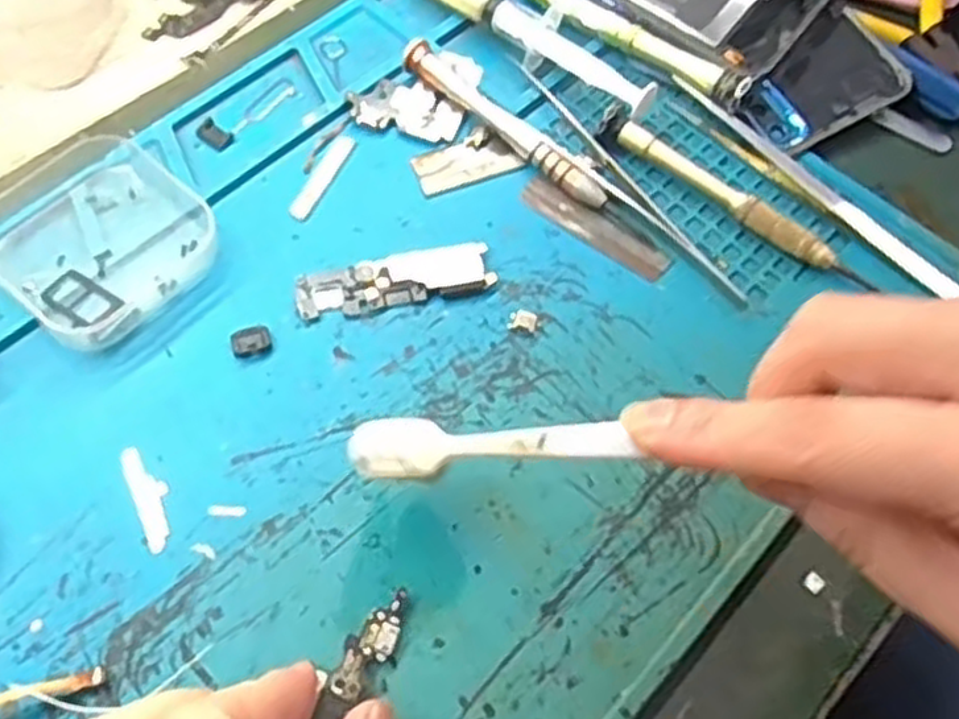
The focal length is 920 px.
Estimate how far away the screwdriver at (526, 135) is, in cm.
33.5
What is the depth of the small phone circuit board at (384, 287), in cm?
30.7
